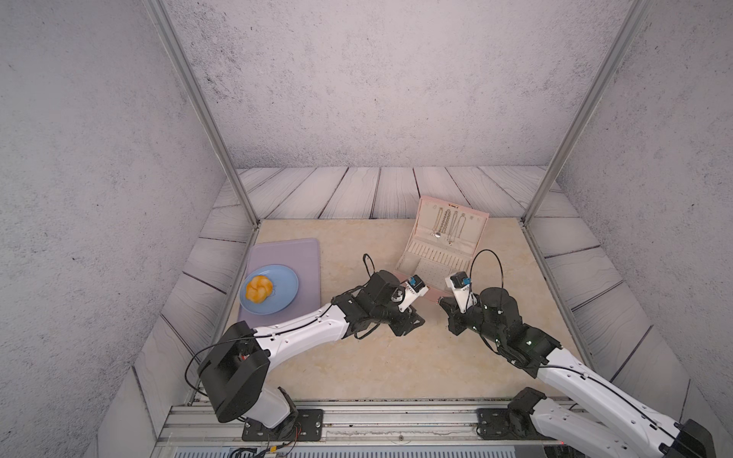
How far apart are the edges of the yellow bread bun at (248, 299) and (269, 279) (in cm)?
9.2
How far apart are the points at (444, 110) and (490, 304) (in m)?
0.64
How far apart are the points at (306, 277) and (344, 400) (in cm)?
42.5
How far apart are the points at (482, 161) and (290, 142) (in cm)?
69.3
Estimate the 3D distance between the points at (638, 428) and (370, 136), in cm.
94.2
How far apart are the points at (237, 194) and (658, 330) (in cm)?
135.8
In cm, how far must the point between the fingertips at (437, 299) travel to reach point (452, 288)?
10.7
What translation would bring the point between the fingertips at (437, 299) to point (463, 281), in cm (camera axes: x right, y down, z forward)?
3.4, -6.5, -11.8
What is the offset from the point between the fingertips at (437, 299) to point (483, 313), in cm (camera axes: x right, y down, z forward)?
6.1, -0.4, -16.5
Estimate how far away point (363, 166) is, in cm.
108.0
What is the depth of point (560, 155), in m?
1.01
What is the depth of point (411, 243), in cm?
105.5
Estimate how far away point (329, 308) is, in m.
0.56
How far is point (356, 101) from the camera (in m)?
0.90
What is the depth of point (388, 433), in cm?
73.4
